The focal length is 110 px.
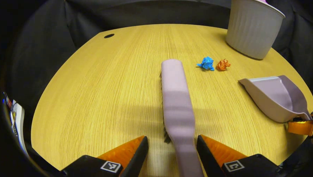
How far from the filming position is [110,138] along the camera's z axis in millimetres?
147

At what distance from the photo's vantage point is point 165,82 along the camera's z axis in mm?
149

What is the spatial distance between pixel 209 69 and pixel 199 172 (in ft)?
0.724

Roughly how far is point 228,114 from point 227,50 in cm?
24.9

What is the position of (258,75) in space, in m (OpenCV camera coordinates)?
(0.258, -0.043, 0.197)

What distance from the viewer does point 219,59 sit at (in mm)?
247

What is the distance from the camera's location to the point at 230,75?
0.675ft

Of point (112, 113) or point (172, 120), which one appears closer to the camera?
point (172, 120)

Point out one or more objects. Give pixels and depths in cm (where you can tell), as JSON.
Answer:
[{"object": "blue paper wad", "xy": [206, 63], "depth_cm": 20.9}, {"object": "pink small broom", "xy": [177, 101]}, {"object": "wooden table", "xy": [98, 87], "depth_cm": 22.4}, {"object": "orange paper wad", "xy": [222, 64], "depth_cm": 21.1}]

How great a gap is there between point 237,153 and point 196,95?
0.414 ft

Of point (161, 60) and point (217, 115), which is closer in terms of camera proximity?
point (217, 115)

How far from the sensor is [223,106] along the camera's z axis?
0.526 ft

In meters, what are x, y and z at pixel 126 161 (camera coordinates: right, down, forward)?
(-0.032, 0.076, 0.081)

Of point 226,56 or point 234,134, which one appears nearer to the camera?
point 234,134

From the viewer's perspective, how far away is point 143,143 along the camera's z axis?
119 millimetres

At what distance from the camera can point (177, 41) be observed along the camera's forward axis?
32.7 cm

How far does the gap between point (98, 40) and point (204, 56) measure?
472mm

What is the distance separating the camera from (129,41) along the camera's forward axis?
1.188ft
